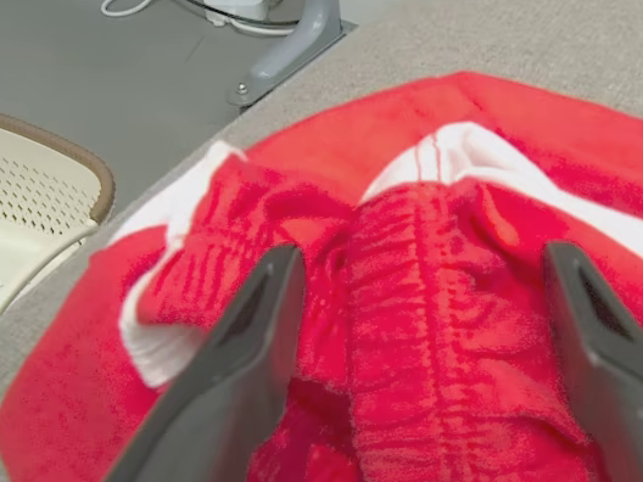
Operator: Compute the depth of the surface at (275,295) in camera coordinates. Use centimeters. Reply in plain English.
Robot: From the viewpoint of this photo, the surface at (275,295) is 9.4 cm away.
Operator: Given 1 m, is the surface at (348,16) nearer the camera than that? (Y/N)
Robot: Y.
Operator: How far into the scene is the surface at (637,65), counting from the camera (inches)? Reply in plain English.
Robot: Measured from the camera, the surface at (637,65) is 9.0 in away.
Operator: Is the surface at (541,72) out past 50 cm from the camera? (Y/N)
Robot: N.
